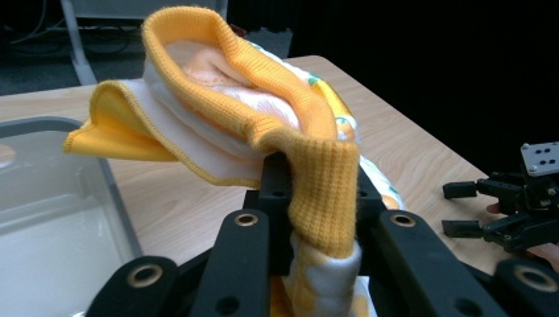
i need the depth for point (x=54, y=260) 0.229 m
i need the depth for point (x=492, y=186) 0.370 m
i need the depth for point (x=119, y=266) 0.238 m
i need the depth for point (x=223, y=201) 0.315 m
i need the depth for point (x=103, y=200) 0.257 m
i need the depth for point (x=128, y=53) 1.671 m
